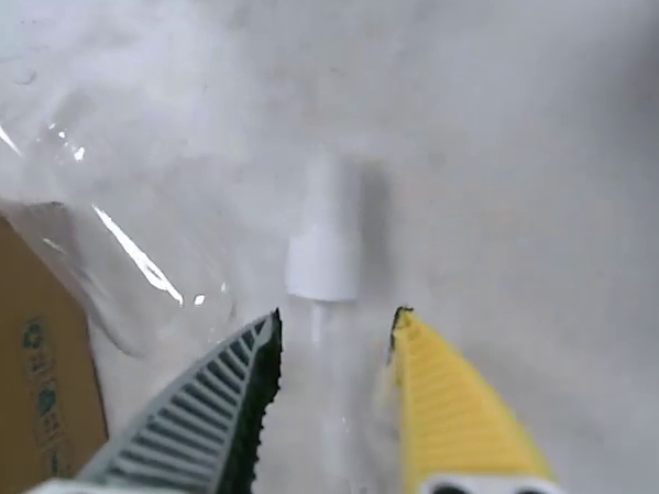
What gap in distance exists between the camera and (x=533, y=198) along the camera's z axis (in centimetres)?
14.6

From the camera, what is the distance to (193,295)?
182mm

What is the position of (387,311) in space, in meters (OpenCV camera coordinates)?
(0.019, 0.021, 0.164)

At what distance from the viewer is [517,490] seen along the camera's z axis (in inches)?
3.06

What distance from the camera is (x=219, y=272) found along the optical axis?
0.580 feet

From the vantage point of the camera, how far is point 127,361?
194 mm

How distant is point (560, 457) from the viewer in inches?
6.04

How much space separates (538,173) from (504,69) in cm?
3.1

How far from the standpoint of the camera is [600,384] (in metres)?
0.15

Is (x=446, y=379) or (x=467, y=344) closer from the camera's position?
(x=446, y=379)

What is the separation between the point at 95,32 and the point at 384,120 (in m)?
0.11

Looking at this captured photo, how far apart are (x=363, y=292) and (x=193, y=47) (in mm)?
99

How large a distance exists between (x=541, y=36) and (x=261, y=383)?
0.12 metres

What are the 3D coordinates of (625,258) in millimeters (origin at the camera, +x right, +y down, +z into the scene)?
(83, 3, 142)

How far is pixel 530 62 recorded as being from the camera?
14.0cm

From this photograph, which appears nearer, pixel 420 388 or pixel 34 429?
pixel 420 388

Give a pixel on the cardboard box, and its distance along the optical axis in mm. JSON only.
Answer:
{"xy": [21, 429], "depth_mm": 167}
